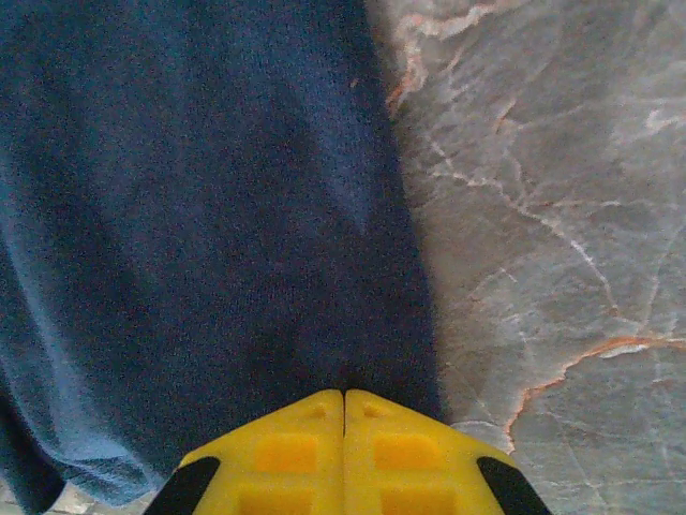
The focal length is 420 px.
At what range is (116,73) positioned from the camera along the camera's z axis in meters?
0.087

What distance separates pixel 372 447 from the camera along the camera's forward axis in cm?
6.8

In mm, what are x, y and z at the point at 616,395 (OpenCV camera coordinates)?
(53, 28, 81)

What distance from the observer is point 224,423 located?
0.106 m

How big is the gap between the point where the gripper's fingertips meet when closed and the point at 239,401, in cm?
2.9

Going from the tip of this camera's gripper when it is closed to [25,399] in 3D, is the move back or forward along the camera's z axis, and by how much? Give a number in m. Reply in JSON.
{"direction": "forward", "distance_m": 0.026}

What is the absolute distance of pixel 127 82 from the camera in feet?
0.284

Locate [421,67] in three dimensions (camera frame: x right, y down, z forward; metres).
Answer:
(0.012, -0.031, 0.070)

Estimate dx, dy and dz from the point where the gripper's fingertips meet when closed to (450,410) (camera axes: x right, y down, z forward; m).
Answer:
(0.023, 0.001, 0.003)

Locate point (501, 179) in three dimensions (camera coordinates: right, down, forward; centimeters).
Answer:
(2.7, -1.3, 7.3)

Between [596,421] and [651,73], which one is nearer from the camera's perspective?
[651,73]

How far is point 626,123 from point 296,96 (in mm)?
55

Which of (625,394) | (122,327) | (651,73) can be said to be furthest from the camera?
(122,327)

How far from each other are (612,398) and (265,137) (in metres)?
0.085

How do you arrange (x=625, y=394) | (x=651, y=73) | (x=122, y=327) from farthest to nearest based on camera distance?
(x=122, y=327) > (x=625, y=394) > (x=651, y=73)

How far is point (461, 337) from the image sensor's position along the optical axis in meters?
0.088

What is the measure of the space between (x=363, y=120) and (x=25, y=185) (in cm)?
8.2

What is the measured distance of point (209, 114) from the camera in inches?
3.29

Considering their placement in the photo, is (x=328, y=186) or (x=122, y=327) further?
(x=122, y=327)

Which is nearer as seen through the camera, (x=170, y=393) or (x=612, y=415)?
(x=612, y=415)

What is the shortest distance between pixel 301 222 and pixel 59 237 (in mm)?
62

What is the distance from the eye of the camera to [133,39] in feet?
0.272

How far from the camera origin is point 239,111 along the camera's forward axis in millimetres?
82

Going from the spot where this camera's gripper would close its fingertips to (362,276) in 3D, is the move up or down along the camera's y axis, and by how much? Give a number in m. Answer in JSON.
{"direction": "up", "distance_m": 0.031}

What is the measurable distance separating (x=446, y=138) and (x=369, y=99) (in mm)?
15

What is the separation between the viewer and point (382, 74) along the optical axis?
0.239ft
